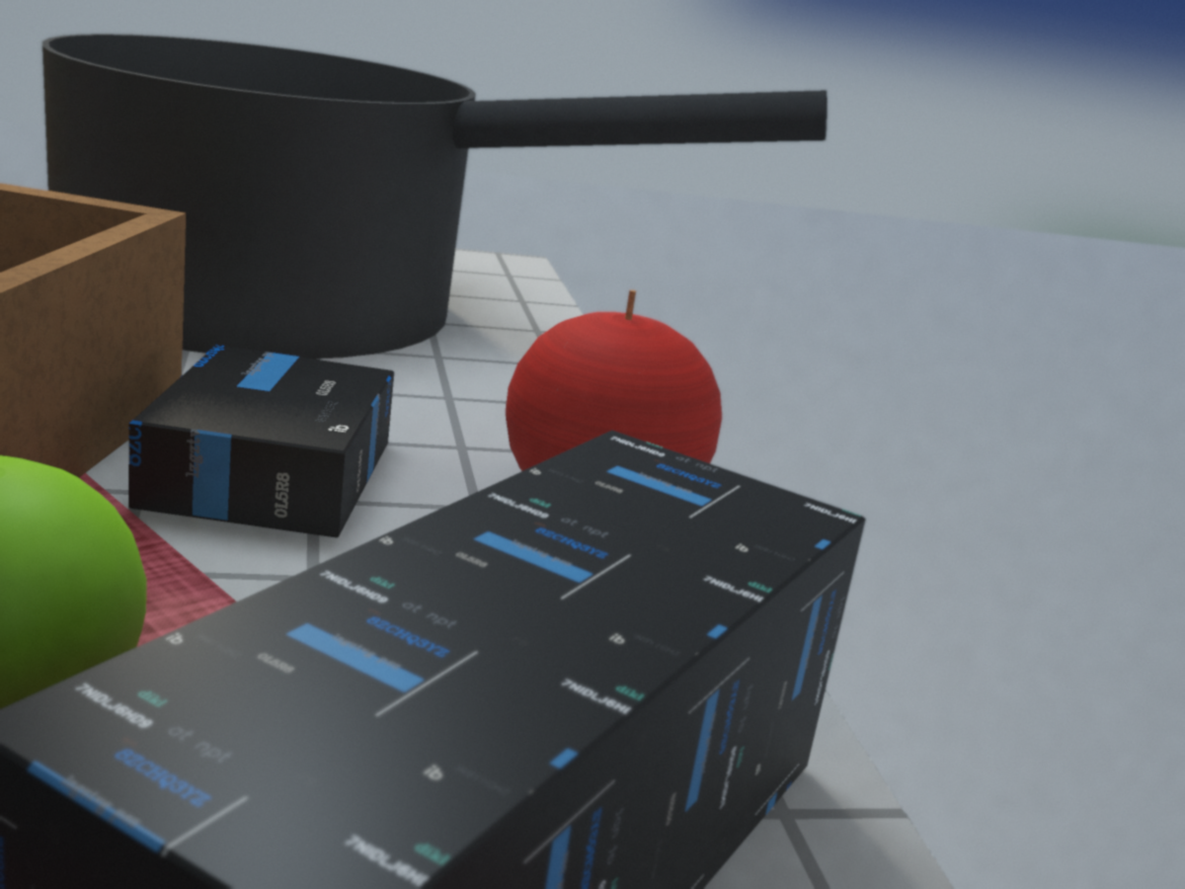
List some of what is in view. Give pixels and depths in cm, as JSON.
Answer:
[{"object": "pot", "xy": [327, 178], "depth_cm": 54.7}]

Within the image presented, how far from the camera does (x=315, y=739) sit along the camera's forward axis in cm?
19.2

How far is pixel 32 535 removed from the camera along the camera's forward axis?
26.8 centimetres

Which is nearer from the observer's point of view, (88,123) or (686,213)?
(88,123)

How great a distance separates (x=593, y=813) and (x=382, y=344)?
41.5cm

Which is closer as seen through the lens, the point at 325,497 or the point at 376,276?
the point at 325,497

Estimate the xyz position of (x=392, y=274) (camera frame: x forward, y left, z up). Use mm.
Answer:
(587, 92, 78)

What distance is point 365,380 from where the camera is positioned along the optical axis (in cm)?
46.9

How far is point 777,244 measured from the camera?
168.50 inches

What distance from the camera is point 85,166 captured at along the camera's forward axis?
55.2 centimetres

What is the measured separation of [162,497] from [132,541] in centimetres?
12.1

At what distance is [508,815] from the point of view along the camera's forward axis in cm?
18.2

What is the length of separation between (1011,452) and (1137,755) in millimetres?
1094

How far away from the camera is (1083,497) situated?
2399 millimetres

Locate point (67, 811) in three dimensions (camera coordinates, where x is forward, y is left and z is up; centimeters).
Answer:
(17.4, 7.1, -5.0)

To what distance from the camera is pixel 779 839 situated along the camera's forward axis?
0.30 meters

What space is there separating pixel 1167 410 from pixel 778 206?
2221mm

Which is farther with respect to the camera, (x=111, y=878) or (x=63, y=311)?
(x=63, y=311)
